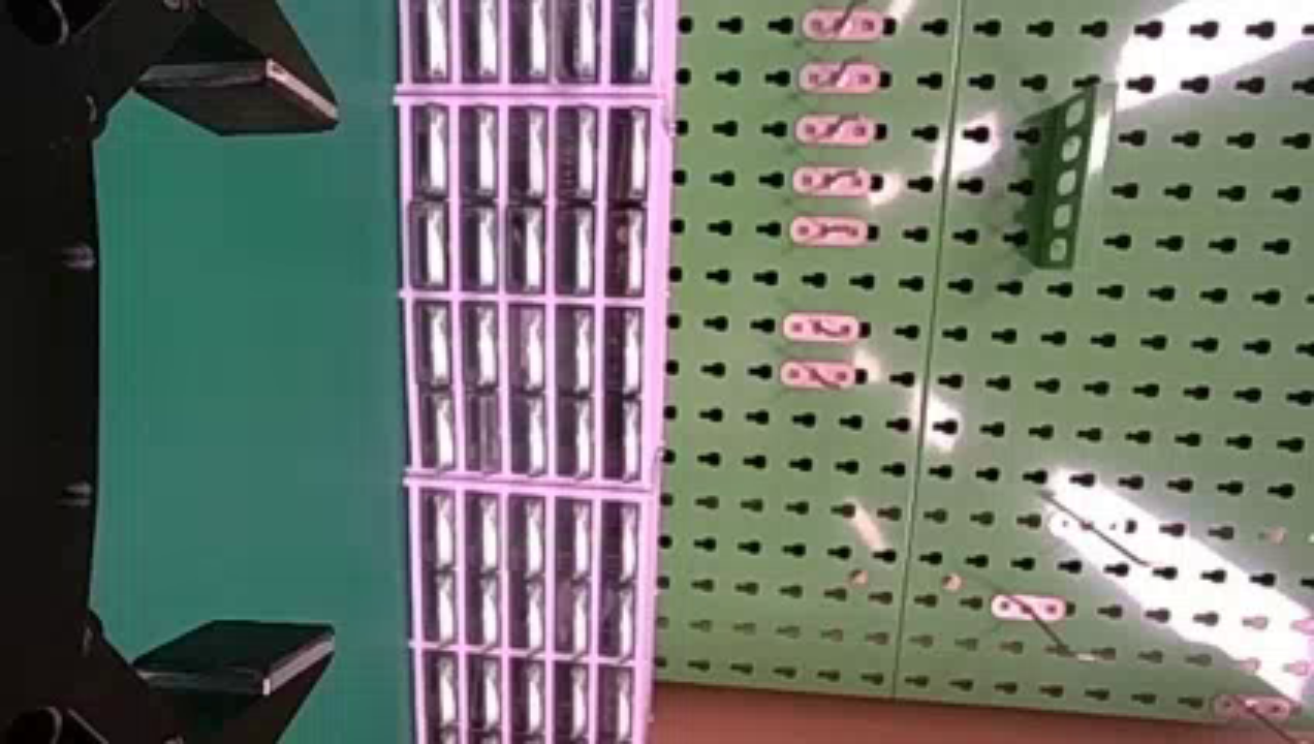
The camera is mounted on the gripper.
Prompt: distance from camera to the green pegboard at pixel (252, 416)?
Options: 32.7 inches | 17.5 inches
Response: 17.5 inches

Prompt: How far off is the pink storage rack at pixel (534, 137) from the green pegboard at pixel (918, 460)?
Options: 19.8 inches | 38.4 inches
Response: 19.8 inches

